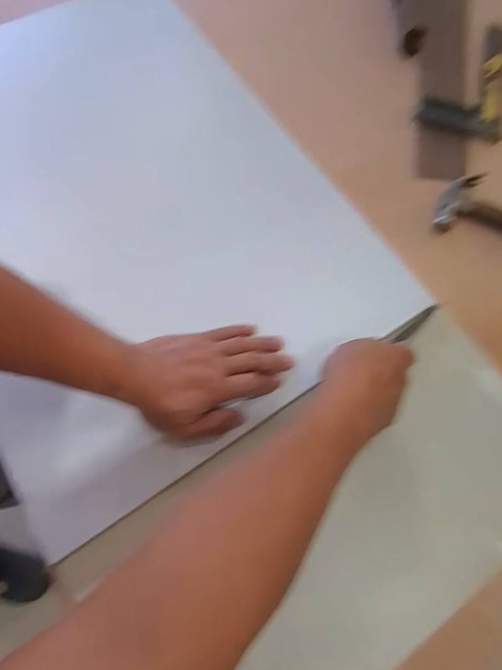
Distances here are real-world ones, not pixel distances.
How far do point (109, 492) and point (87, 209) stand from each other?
2.264 feet

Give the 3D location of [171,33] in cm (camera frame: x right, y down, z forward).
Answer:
(-12.1, -46.1, 60.6)

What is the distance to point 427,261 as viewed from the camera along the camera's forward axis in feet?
1.770

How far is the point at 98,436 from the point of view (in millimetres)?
409

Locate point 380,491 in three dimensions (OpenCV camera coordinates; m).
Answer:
(0.138, 0.166, 0.444)

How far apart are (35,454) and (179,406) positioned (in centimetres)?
15.7

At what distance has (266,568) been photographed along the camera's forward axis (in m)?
0.246

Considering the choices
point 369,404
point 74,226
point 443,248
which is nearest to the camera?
point 369,404

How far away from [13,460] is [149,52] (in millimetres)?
618

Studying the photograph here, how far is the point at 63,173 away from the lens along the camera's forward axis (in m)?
0.827

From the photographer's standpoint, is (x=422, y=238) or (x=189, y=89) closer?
(x=422, y=238)

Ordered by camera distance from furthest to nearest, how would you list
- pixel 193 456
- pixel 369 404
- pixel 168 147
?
pixel 168 147 > pixel 193 456 > pixel 369 404

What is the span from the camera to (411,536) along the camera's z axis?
422 mm

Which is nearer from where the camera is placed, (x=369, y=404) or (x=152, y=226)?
(x=369, y=404)

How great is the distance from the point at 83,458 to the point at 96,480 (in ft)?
0.081

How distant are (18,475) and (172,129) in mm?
622

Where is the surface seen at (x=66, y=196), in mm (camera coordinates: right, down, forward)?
(-393, -296, 861)

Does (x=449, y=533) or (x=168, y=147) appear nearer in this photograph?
(x=449, y=533)

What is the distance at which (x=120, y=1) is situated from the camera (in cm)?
59.4

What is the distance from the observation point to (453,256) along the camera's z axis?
527 mm

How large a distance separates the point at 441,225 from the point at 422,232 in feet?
0.077

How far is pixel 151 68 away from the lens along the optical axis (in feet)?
2.128

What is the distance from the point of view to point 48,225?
2.939ft
